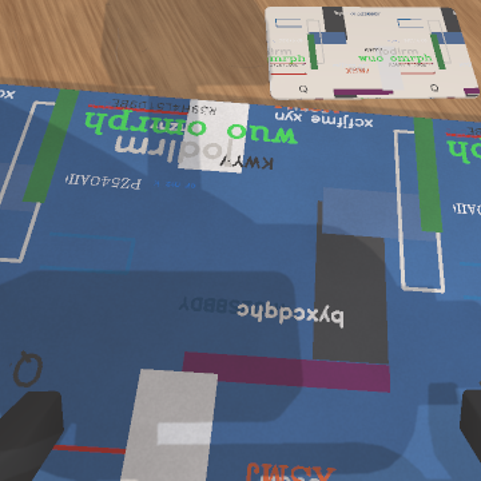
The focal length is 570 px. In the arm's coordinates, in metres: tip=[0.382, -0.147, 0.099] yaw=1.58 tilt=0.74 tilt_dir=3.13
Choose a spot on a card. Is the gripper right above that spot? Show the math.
Card: pixel (366, 54)
Spot straight below the gripper: (263, 426)
Gap right in the picture ≈ 0.041 m
Gap up in the picture ≈ 0.158 m
Picture right, in the arm's axes = (cos(yaw), sin(yaw)) = (cos(1.58), sin(1.58)) = (-0.009, 1.000)
Picture up, in the arm's axes = (-sin(yaw), cos(yaw)) = (-1.000, -0.009)
Move = gap right × picture right + gap up × picture up = 0.041 × (-0.009, 1.000) + 0.158 × (-1.000, -0.009) = (-0.158, 0.040) m
Target = tip + move = (0.382, -0.147) + (-0.158, 0.040) = (0.224, -0.107) m
Distance to move = √((-0.158)² + 0.040²) = 0.163 m
Lined up (within 0.02 m)? 0.163 ≥ 0.02, so no
